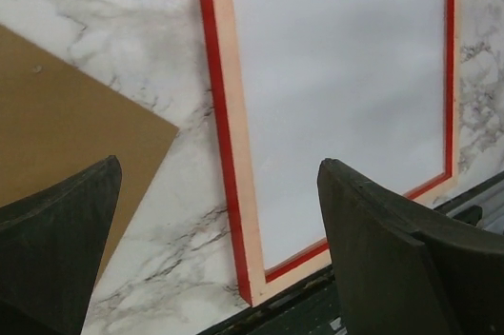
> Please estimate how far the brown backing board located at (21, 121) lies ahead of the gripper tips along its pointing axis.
Close to 5.6 cm.
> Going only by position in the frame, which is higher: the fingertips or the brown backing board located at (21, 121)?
In the frame, the brown backing board located at (21, 121) appears higher than the fingertips.
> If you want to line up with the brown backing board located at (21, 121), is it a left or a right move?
Confirmed: left.
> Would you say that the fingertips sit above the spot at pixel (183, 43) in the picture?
No.
